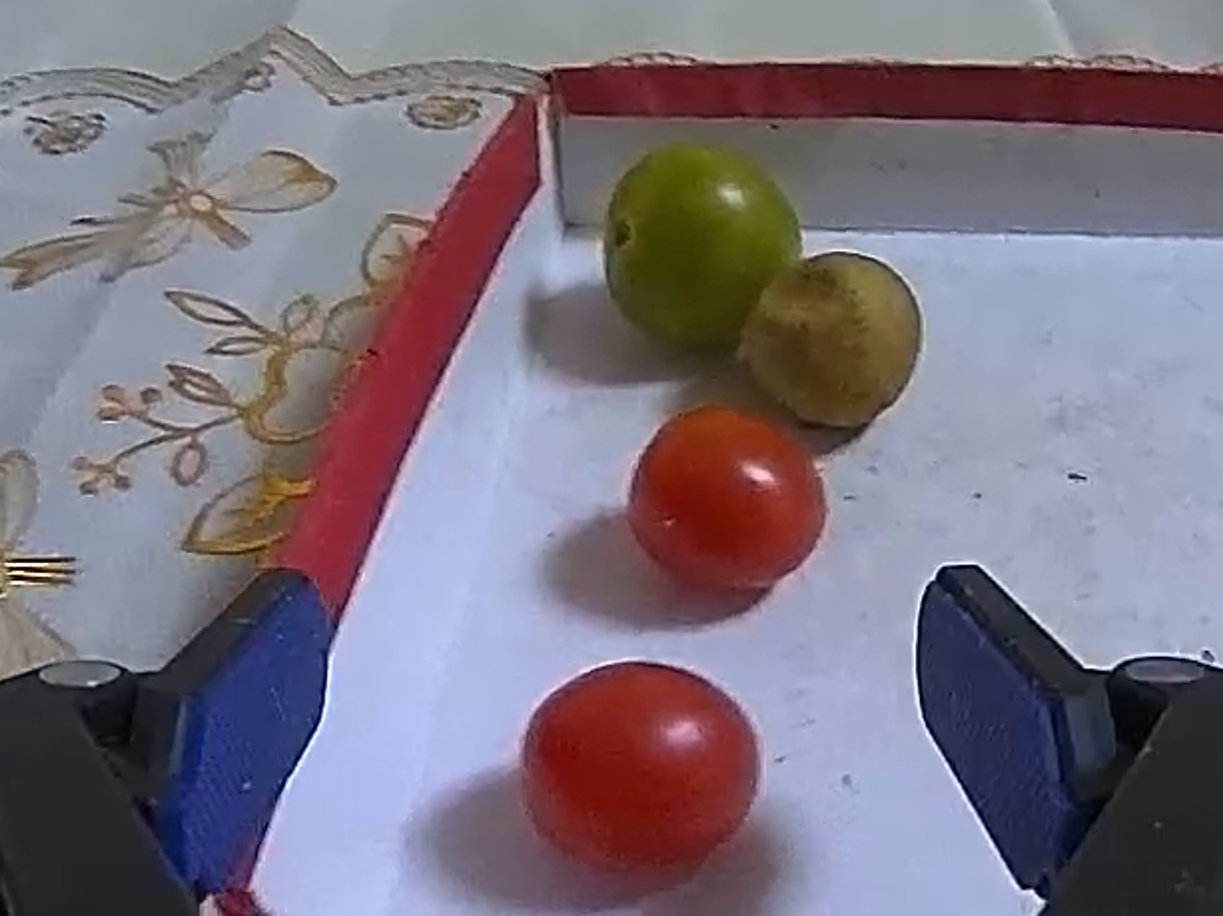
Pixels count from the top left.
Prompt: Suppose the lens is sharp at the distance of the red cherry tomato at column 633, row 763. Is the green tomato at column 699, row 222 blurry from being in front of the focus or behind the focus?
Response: behind the focus

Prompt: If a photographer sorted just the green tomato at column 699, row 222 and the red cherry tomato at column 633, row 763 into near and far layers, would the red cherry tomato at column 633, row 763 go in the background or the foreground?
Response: the foreground

